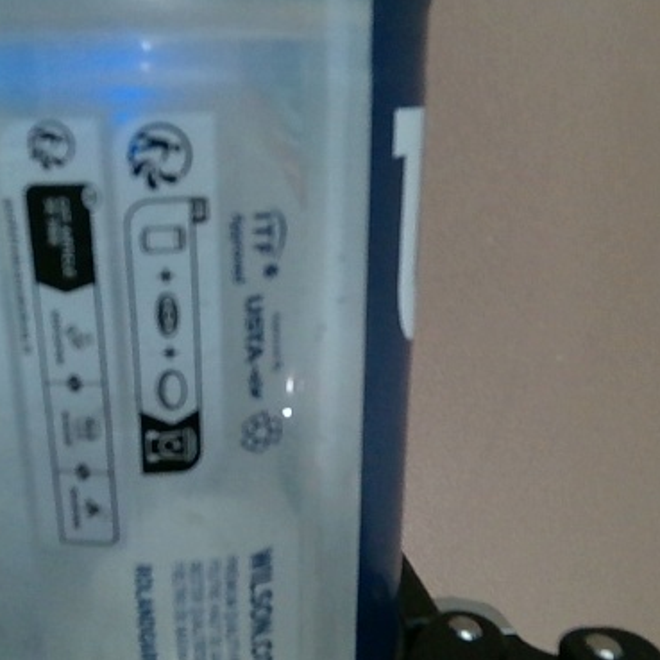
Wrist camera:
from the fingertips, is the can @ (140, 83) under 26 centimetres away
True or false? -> True.
